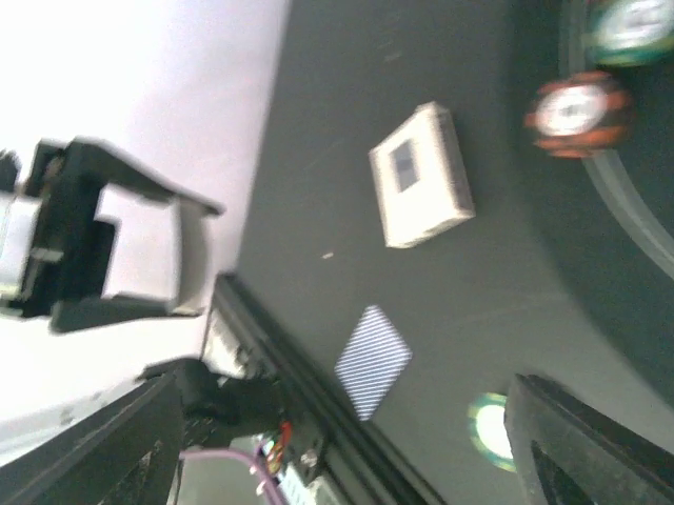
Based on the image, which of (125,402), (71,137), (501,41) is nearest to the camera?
(125,402)

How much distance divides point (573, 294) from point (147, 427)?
0.22m

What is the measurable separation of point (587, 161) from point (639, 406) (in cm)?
12.6

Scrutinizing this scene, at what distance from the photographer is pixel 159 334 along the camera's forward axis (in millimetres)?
725

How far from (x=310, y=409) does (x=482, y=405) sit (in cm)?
23.0

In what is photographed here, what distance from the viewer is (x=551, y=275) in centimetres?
23.5

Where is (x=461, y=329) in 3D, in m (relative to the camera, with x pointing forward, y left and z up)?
(0.285, -0.089, -0.053)

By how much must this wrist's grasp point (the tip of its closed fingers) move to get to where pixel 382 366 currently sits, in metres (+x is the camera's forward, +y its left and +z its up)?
(0.255, -0.040, -0.063)

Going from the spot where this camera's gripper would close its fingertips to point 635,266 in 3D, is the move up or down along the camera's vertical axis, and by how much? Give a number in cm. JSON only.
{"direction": "up", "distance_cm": 2.7}

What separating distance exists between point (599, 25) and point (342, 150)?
0.827 feet

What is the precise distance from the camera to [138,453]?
0.08 meters

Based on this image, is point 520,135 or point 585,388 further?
point 520,135

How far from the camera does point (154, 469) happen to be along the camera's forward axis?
8.2cm

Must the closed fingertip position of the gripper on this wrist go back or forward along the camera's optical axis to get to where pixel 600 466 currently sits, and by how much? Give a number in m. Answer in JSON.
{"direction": "back", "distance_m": 0.035}

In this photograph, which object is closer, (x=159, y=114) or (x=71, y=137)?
(x=71, y=137)

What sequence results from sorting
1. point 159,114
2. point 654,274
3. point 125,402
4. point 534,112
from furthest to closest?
point 159,114 → point 534,112 → point 654,274 → point 125,402

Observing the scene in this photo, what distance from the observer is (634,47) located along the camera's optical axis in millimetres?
197

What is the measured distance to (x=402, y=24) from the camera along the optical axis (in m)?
0.36

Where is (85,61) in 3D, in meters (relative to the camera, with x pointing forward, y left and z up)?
(0.544, 0.330, 0.257)

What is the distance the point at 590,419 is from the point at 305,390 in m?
0.40

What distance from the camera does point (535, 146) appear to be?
24.8 centimetres

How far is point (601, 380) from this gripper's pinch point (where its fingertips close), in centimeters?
17.9

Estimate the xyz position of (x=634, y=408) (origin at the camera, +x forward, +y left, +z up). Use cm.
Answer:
(19.6, -14.5, -7.5)

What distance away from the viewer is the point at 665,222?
190 mm

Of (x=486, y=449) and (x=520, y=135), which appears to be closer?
(x=486, y=449)

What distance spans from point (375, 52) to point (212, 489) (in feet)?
2.15

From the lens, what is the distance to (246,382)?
46.0 centimetres
